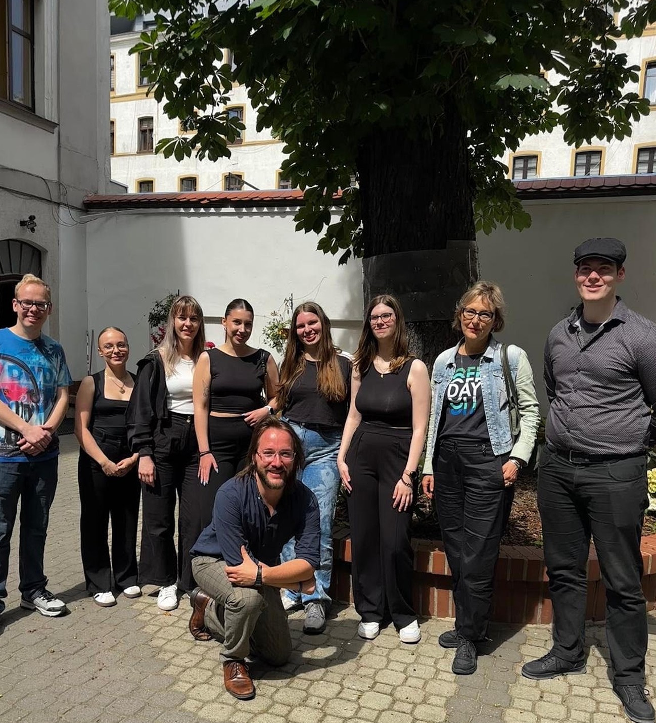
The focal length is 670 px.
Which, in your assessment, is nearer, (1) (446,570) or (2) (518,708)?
(2) (518,708)

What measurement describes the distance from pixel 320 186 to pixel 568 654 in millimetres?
4297

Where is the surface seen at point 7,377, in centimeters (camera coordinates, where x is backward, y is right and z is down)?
(-374, -179, 9)

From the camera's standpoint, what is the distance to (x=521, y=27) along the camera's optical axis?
3.77 metres

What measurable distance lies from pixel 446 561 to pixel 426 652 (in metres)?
0.50

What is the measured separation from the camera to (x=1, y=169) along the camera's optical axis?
1079 cm

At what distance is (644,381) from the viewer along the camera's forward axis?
2949mm

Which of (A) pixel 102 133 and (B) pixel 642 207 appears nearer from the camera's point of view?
(B) pixel 642 207

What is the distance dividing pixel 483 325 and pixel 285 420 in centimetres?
132

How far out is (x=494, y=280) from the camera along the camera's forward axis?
10.4 meters

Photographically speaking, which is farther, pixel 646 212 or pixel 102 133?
pixel 102 133

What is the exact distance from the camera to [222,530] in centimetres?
314

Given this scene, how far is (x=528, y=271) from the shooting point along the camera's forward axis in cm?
1002

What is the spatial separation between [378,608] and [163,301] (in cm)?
909

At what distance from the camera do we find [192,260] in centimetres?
1175

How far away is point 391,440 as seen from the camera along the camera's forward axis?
3624 millimetres

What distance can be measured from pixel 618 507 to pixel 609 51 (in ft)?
18.4

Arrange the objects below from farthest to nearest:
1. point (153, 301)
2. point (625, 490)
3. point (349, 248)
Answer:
point (153, 301)
point (349, 248)
point (625, 490)

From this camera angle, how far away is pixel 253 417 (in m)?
4.00

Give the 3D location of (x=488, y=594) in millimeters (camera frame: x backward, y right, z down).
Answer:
(-3441, 820, 1193)

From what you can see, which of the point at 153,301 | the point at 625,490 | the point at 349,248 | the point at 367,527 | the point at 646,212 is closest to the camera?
the point at 625,490

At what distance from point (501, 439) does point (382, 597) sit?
1.16m

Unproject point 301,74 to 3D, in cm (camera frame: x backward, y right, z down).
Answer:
(-433, -17, -186)
